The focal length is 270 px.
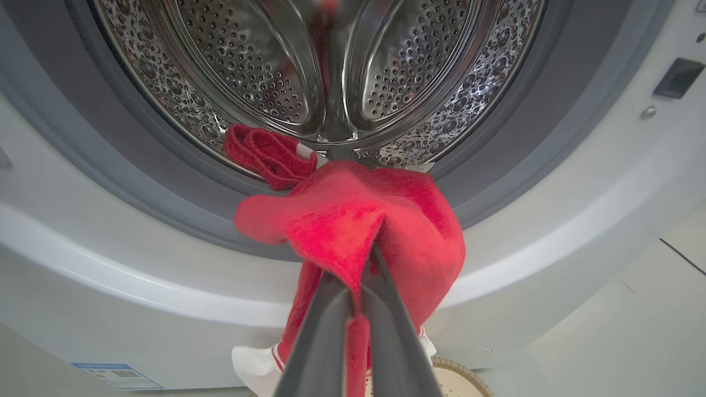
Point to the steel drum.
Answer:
(275, 71)

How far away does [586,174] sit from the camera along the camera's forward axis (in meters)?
0.18

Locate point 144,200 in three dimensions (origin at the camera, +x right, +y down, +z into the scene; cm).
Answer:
(-12.5, -0.8, 15.6)

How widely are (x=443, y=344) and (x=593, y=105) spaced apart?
28.4 centimetres

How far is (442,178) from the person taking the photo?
21.1cm

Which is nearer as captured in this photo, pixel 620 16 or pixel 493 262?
pixel 620 16

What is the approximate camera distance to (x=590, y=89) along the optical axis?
135mm

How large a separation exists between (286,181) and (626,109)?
0.760 ft

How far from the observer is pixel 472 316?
0.27 metres

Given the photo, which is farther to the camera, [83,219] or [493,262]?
[493,262]

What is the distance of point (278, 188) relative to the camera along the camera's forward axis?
231mm

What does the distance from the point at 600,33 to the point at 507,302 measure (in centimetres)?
22.3

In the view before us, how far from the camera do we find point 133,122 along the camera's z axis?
155 millimetres

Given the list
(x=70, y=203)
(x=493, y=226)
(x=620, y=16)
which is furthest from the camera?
(x=493, y=226)

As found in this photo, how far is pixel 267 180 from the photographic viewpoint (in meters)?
0.23

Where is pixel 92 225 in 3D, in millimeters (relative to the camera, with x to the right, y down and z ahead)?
(-168, 7, 165)

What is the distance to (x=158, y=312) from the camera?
0.674 ft

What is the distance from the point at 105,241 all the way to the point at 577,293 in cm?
41.3
